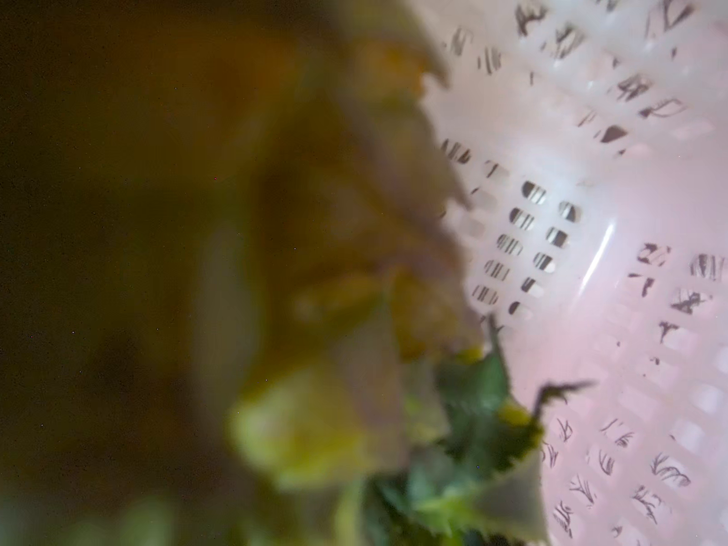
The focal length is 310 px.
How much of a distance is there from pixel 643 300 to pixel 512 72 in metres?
0.084

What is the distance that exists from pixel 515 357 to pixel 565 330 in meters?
0.021

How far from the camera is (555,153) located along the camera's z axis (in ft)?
0.330

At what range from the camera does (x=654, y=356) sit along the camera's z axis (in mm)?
98

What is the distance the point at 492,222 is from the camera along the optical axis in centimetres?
10.7

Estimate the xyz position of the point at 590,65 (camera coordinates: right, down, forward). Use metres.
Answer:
(0.056, -0.048, 0.073)

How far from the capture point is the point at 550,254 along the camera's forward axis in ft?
0.365

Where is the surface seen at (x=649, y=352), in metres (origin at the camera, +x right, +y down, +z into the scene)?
(0.096, 0.025, 0.100)

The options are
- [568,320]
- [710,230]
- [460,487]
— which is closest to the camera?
[460,487]

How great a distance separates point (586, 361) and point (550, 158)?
0.231ft

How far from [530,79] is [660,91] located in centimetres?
3.0

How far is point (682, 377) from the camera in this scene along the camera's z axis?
3.61 inches

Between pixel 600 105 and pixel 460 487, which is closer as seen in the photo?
pixel 460 487

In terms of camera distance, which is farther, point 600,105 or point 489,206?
point 489,206

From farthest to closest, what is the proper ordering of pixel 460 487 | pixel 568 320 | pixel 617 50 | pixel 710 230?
1. pixel 568 320
2. pixel 710 230
3. pixel 617 50
4. pixel 460 487

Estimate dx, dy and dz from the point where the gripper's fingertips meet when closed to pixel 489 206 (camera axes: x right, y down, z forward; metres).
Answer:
(0.040, -0.071, 0.010)

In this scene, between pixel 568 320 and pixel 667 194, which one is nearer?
pixel 667 194

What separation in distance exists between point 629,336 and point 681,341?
0.043ft

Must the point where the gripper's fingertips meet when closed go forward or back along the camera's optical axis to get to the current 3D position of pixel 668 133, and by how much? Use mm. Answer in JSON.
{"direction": "back", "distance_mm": 17}

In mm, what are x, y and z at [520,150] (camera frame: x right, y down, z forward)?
(53, -38, 101)

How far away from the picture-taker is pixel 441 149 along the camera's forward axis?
10.0 centimetres

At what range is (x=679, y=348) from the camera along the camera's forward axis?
0.094 metres

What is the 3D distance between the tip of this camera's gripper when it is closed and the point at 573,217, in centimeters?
10.0

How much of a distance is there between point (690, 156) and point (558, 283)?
0.050 metres

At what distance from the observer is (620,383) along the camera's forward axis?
4.09 inches

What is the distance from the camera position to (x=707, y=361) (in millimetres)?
88
